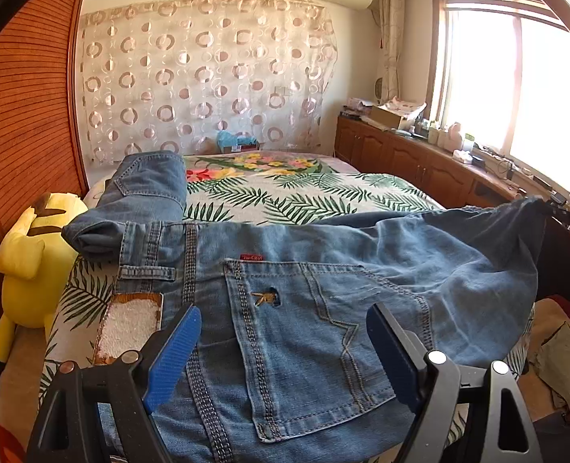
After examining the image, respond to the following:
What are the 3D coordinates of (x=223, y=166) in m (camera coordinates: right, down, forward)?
(-0.312, -0.328, 1.195)

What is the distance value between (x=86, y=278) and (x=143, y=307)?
0.122m

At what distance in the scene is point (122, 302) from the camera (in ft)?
0.516

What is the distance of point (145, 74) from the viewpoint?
133.5 cm

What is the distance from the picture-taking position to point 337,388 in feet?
0.427

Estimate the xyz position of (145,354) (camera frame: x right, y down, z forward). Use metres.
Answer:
(-0.048, 0.042, 0.068)

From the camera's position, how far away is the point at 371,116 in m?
1.744

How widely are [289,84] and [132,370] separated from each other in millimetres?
2103

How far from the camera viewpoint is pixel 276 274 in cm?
19.6

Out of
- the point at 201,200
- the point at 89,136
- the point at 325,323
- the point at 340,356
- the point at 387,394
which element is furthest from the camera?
the point at 89,136

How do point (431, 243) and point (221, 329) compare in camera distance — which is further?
point (431, 243)

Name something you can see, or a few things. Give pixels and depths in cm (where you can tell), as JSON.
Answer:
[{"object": "leafy bedspread", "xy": [309, 199], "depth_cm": 39.9}, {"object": "circle-patterned curtain", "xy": [205, 79], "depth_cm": 154.3}, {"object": "yellow plush toy", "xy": [33, 263]}, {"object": "jeans", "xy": [309, 295], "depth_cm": 18.7}]

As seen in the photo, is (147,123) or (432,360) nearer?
(432,360)

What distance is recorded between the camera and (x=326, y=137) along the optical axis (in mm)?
2105

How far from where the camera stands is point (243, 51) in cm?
150.8

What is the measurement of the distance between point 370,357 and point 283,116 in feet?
6.653

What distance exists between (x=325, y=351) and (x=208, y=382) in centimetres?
8.0

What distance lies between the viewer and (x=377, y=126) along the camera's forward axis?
1661 mm
